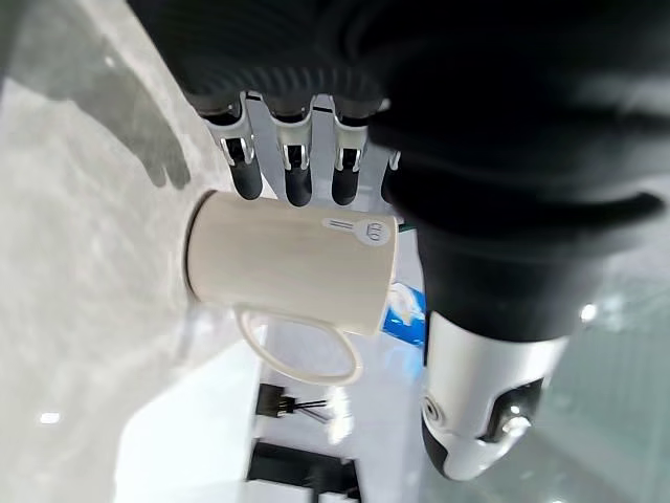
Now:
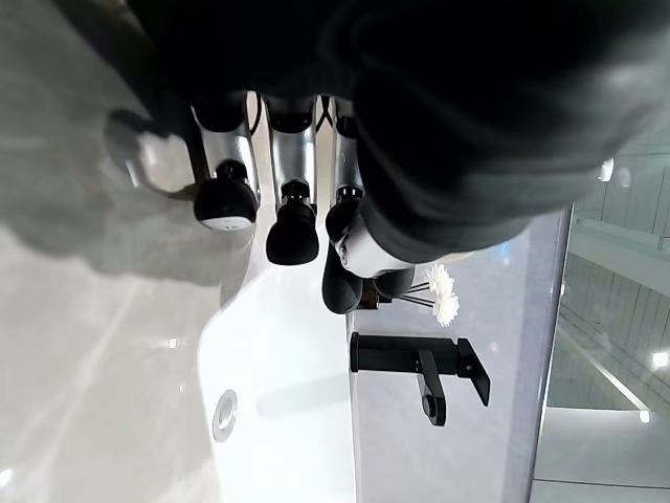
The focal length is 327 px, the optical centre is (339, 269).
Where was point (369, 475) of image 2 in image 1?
out of view
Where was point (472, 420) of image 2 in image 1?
out of view
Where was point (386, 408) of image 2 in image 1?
out of view
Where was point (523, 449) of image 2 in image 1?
out of view
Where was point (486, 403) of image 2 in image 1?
out of view
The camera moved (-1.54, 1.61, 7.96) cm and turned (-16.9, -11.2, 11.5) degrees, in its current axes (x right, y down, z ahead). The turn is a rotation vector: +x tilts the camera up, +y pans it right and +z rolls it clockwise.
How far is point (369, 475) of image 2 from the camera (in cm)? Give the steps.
Match in image 1: out of view, so can't triangulate
Depth by eye ≈ 64.6 cm
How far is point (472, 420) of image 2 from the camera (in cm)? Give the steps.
Match in image 1: out of view, so can't triangulate
Depth by eye ≈ 58.4 cm
